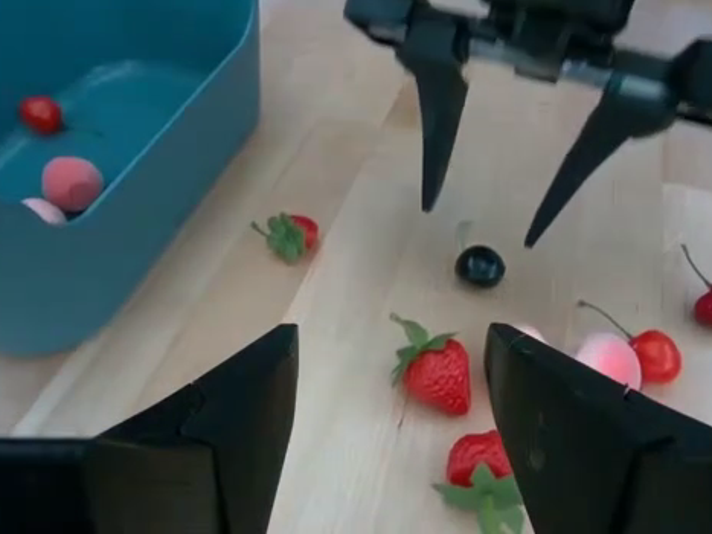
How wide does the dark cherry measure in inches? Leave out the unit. 0.9
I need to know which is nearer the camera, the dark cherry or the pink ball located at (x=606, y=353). pink ball
